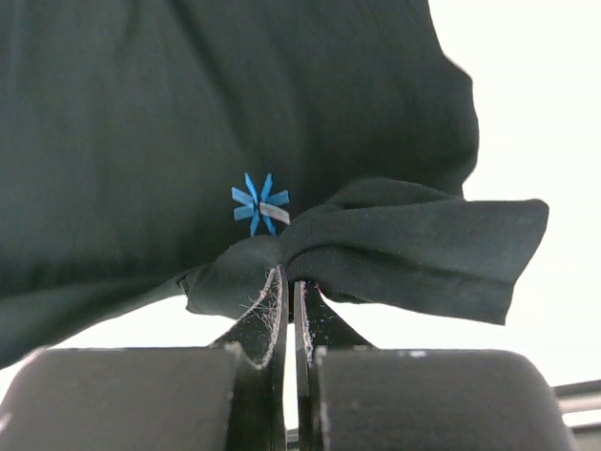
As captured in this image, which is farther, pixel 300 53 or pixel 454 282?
pixel 300 53

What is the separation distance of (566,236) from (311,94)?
0.696 ft

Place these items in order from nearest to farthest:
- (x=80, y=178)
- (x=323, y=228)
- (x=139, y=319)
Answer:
(x=323, y=228) < (x=80, y=178) < (x=139, y=319)

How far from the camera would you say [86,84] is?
12.00 inches

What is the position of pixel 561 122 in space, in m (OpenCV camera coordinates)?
(0.171, -0.068, 0.244)

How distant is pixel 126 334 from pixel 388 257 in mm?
328

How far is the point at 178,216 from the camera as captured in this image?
0.326 meters

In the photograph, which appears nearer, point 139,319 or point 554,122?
point 554,122

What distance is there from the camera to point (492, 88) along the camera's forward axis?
9.64 inches

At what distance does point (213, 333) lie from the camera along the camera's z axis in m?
0.362

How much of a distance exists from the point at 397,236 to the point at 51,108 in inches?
12.76

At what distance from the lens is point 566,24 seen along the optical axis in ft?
0.738

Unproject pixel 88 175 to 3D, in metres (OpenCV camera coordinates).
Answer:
(-0.192, -0.045, 0.333)

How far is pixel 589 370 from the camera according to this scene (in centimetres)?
30.5

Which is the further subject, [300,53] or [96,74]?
[96,74]

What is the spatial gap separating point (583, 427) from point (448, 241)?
30.7 centimetres

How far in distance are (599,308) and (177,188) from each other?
0.348 metres

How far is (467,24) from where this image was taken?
0.235 meters

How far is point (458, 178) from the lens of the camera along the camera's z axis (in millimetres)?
269

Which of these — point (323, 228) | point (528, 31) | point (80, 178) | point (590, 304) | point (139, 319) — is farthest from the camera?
point (139, 319)

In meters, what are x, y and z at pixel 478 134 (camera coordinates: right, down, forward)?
(0.123, -0.063, 0.257)

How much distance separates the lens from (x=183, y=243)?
334 mm

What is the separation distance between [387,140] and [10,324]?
41.6cm
